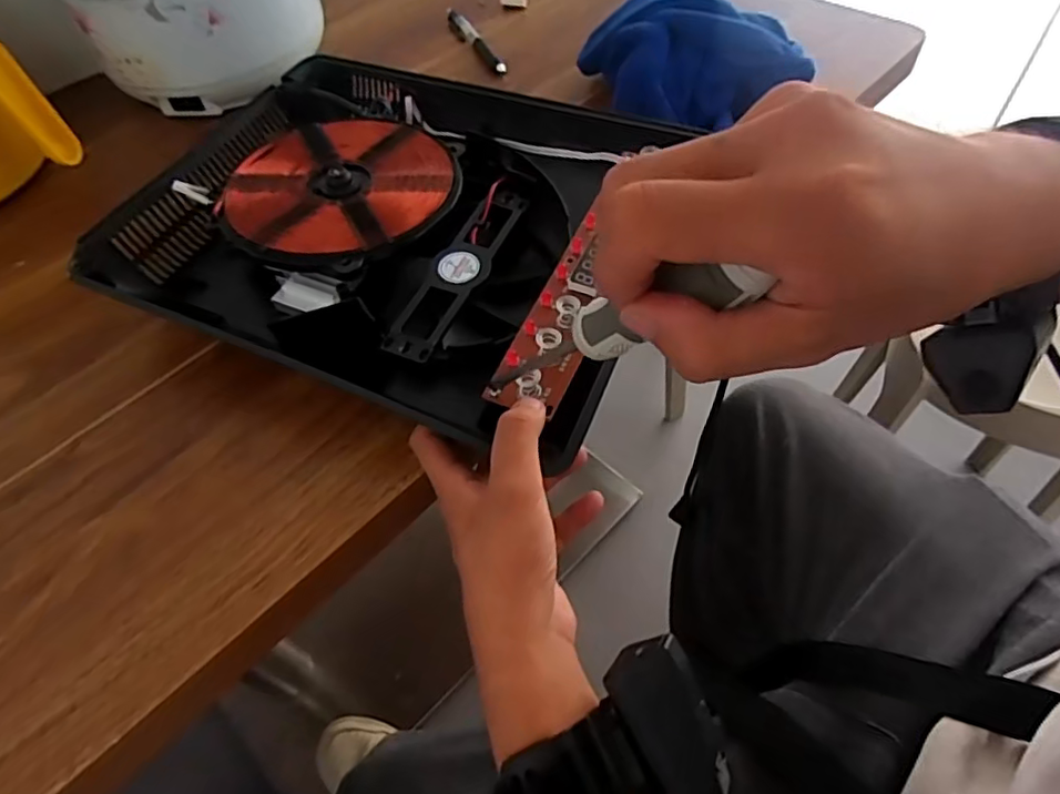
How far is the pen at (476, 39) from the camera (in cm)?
64.0
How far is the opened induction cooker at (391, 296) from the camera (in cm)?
43.2
